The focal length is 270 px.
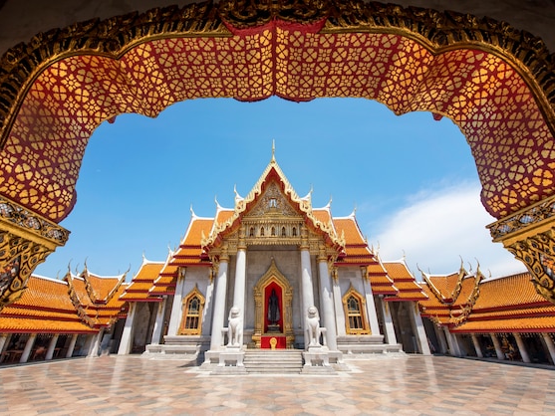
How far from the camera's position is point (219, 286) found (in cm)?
1111

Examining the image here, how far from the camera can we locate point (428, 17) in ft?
7.20

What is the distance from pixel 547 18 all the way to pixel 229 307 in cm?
1275

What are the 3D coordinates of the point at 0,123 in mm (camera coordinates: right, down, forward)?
(-2092, -634, 2030)

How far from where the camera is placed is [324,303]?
10.7 m

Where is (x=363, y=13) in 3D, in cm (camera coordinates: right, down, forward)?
(70, -159, 221)

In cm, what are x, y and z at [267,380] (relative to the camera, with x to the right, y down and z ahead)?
(-30, 514, 799)

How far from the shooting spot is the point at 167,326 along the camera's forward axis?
17.0m

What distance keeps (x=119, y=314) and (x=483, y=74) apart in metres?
22.5

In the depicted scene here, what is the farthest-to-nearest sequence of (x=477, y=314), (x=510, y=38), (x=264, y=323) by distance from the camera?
(x=477, y=314), (x=264, y=323), (x=510, y=38)

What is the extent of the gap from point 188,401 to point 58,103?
5.79 meters

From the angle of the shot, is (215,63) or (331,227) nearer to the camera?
(215,63)

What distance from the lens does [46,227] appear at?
2402mm

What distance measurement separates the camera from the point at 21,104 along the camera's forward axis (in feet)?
7.15

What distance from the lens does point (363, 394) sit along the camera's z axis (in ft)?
20.1

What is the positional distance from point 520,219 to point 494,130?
0.90 metres

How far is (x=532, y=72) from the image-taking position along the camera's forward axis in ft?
6.64

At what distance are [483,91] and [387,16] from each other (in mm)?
1168

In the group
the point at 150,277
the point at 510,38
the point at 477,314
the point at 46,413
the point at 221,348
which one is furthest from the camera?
the point at 150,277

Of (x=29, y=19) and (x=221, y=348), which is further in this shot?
(x=221, y=348)

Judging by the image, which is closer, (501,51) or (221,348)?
(501,51)

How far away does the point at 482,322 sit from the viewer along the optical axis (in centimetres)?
1484

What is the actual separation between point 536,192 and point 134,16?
3.63m
